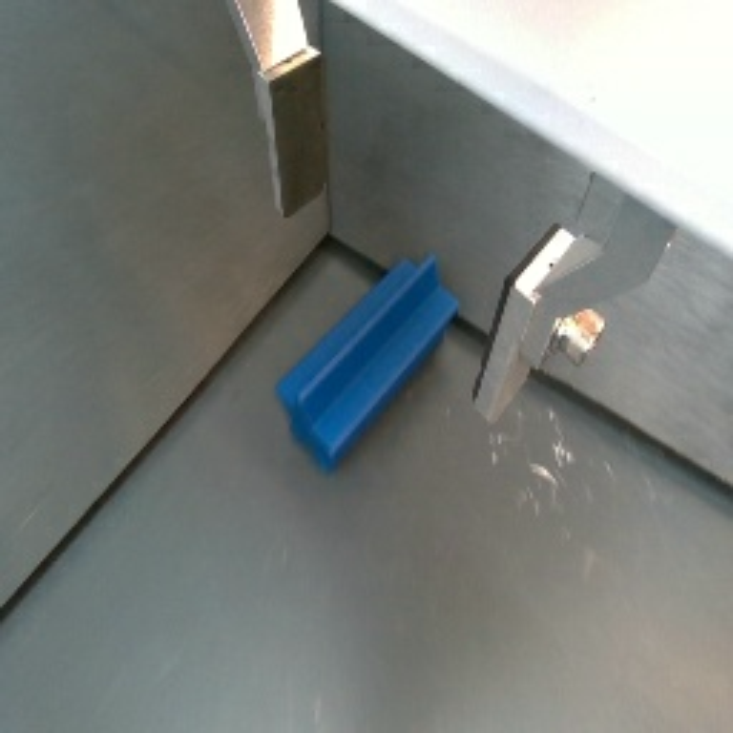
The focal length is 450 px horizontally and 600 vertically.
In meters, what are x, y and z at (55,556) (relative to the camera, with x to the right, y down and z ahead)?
(-0.146, 0.068, 0.214)

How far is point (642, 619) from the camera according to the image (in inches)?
7.80

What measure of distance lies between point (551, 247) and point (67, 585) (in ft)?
0.756

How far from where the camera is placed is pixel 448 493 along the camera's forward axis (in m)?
0.228

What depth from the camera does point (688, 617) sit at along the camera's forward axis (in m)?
0.198

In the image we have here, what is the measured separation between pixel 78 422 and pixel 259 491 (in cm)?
9.0

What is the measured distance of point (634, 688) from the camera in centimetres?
18.6

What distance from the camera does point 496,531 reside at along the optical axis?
218 millimetres

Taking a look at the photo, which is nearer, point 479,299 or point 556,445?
point 556,445

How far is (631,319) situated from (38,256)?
0.292m

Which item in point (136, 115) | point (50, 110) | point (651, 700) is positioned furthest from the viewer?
point (136, 115)

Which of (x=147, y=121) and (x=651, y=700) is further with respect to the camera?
(x=147, y=121)

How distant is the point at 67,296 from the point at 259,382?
0.100 m

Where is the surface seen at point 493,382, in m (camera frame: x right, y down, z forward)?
(0.038, 0.003, 0.126)

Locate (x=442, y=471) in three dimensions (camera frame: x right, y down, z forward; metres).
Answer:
(0.044, 0.040, 0.234)

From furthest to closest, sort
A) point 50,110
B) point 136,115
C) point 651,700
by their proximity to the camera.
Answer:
point 136,115, point 50,110, point 651,700

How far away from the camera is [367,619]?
0.656ft

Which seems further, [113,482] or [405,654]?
[113,482]

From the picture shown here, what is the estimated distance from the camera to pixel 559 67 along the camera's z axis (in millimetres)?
66

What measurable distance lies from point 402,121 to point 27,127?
0.658ft

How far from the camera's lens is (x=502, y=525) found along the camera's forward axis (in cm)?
22.0

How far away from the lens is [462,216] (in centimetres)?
26.9

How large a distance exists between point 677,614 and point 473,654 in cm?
9.4
